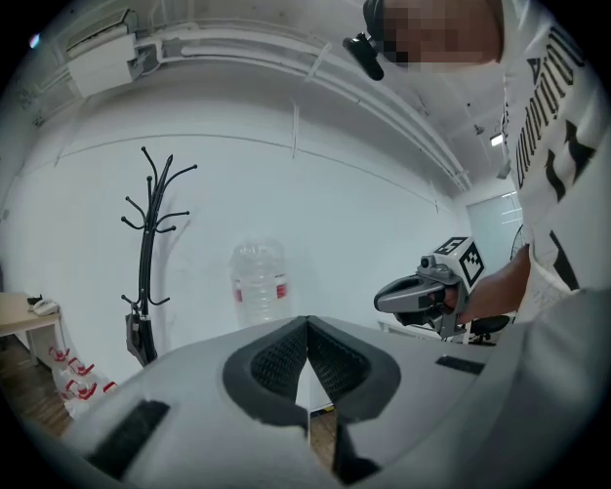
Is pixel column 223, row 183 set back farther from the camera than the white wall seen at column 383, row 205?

No.

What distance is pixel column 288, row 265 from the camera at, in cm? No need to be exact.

92

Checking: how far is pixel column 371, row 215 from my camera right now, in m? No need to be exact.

1.29

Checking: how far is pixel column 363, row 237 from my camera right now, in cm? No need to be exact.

121

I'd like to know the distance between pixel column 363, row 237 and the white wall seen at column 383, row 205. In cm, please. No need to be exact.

49

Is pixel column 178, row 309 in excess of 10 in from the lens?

Yes.

